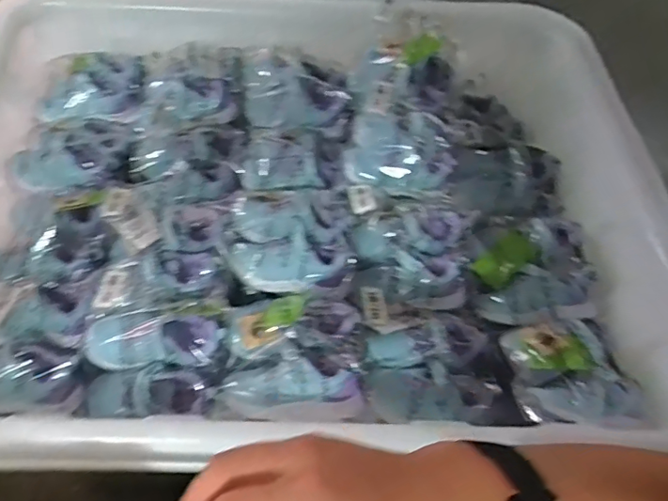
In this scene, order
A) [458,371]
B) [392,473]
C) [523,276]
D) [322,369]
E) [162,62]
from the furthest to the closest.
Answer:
[162,62] → [523,276] → [458,371] → [322,369] → [392,473]

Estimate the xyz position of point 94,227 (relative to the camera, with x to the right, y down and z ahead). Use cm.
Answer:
(-33.6, -3.3, 70.4)

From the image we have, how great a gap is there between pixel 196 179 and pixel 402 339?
0.362 meters

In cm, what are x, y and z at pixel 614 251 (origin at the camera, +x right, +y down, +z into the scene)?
(37.5, 0.2, 78.3)

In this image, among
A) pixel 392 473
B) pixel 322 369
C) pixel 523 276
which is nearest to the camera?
pixel 392 473

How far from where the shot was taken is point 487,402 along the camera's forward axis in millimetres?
674

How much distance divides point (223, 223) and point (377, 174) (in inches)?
9.34

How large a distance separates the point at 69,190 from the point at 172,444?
1.442 ft

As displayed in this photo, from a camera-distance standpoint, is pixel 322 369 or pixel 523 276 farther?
pixel 523 276

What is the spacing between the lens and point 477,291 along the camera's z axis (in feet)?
2.554

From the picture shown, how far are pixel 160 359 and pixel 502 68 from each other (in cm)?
88.7

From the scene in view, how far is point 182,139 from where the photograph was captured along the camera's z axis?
0.781m

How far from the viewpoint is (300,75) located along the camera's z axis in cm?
82.8

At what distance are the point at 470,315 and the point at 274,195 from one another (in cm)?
31.1

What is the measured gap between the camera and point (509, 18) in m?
1.014

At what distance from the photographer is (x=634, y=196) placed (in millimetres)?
749

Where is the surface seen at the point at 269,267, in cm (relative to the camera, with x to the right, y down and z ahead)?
(-8.4, 2.2, 66.7)

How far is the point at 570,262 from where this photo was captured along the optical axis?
0.808 m

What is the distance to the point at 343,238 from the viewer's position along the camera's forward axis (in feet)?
2.400

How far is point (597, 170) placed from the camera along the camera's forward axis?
86.5cm

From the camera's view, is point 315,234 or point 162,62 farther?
point 162,62

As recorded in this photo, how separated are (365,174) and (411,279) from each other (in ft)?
0.543

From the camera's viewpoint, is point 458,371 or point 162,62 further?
point 162,62
